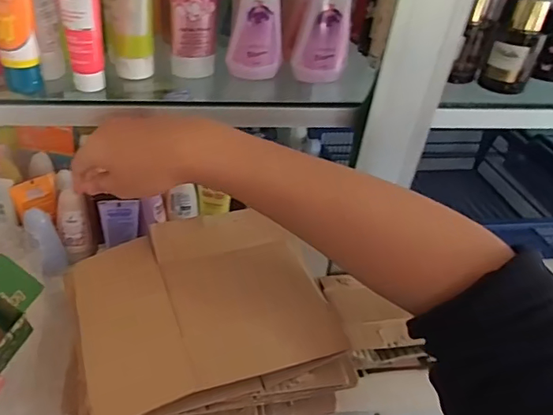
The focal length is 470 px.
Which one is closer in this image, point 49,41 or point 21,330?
point 21,330

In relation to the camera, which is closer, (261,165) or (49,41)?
(261,165)

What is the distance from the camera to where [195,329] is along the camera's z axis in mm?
373

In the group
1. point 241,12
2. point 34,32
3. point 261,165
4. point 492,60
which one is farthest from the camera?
point 492,60

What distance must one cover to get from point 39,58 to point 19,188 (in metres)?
0.171

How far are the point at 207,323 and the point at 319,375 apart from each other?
99 mm

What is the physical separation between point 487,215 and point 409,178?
1.261ft

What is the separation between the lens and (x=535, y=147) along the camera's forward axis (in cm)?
77.2

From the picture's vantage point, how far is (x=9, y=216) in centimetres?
51.6

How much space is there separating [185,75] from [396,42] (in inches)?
8.15

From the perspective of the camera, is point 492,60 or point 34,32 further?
point 492,60

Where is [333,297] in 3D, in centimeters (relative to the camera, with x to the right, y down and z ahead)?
(5.8, 9.8, 52.4)

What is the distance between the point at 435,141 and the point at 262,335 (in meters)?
0.673

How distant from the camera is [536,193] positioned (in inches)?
32.43

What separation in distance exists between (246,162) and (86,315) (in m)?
0.194

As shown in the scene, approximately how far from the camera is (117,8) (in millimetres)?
420

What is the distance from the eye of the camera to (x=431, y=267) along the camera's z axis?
31.6 centimetres

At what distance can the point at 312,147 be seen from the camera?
27.01 inches

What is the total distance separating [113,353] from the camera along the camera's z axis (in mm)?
358

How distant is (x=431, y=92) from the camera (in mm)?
426

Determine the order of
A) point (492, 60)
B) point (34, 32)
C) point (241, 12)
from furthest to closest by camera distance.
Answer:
1. point (492, 60)
2. point (241, 12)
3. point (34, 32)

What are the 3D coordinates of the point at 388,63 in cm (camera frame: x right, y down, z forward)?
(9.1, -12.1, 40.5)

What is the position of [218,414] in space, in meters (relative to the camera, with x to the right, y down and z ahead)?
(-0.049, 0.167, 0.379)
